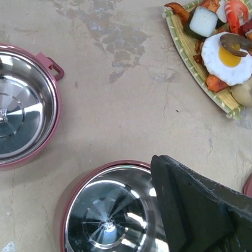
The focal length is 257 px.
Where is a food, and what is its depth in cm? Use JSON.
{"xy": [227, 57], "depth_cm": 41.1}
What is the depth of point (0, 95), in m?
0.345
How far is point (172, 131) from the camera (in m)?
0.404
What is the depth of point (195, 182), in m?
0.099
